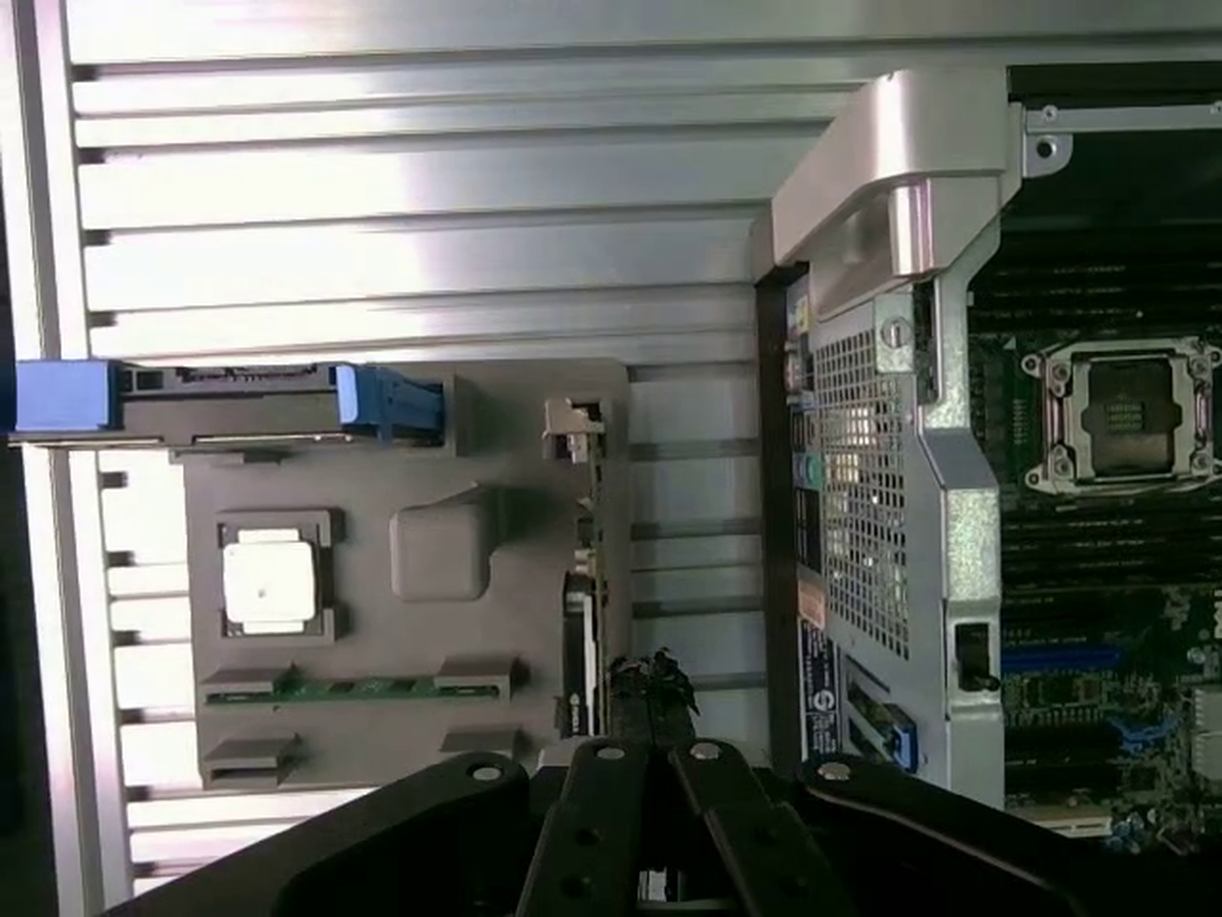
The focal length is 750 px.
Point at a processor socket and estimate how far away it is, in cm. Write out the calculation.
Pixel: (1127, 402)
Opposite edges: (1121, 340), (1126, 491)
Apparent span = sqrt((1126 - 1121)^2 + (491 - 340)^2) = 151 px
True span: about 7.4 cm
Depth = focal length * true span / apparent span = 750 * 7.4 / 151 = 36.8 cm
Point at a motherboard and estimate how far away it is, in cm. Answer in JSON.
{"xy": [1096, 333], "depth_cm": 36.3}
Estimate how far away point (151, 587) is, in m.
0.375
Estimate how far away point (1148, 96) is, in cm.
21.1
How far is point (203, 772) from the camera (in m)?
0.349
